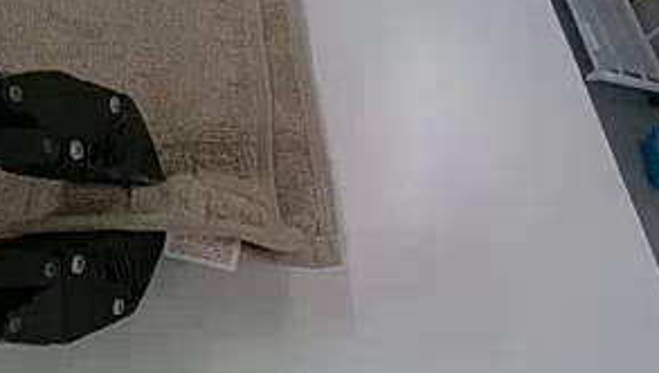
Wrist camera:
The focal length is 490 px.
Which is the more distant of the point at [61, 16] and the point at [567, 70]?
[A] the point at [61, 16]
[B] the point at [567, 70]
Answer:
B
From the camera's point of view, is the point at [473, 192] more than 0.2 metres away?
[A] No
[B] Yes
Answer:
B
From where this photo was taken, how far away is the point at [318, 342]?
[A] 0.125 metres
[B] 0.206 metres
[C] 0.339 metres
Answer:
B
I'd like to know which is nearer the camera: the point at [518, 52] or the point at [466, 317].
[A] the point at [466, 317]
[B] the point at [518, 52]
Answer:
A
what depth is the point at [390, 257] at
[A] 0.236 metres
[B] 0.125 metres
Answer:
A
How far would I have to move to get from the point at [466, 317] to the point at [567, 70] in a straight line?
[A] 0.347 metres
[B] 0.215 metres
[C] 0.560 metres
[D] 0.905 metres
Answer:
B
